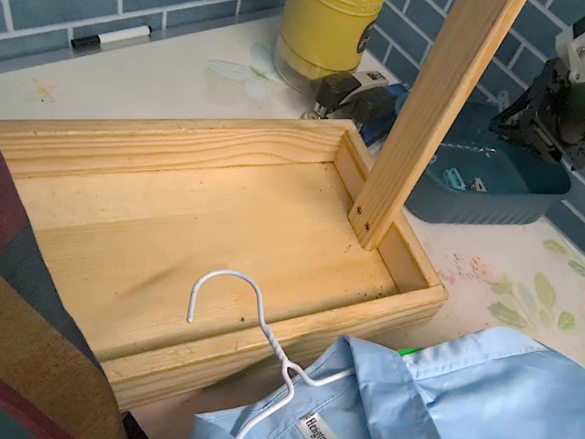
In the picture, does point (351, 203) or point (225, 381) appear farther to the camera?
point (351, 203)

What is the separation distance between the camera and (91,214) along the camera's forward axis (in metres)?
0.464

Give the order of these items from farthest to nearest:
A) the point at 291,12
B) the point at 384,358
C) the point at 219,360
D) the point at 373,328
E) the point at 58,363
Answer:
the point at 291,12 > the point at 373,328 > the point at 219,360 > the point at 384,358 > the point at 58,363

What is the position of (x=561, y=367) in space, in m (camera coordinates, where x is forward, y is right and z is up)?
(0.323, 0.196, -0.101)

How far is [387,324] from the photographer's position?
441mm

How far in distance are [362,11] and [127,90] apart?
276mm

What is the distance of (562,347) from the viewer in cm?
53.3

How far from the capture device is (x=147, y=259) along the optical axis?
450 mm

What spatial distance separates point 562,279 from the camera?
0.609 meters

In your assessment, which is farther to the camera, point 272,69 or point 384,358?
point 272,69

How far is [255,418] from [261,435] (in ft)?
0.033

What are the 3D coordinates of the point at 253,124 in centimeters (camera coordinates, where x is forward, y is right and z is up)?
(53.2, -3.6, 8.5)

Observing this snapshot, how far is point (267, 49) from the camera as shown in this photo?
2.369 ft

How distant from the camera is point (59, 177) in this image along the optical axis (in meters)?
0.481

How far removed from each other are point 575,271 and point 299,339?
1.482ft

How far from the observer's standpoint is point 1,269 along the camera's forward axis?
0.240 m

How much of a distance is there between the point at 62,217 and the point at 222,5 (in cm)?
41.9

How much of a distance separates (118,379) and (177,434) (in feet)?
0.220

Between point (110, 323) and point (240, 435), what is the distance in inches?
6.91

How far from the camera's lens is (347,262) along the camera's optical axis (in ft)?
1.672

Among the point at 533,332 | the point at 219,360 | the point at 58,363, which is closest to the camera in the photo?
the point at 58,363

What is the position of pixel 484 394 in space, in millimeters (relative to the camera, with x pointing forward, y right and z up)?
(300, 128, -109)

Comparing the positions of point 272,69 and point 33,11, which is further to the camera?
point 272,69
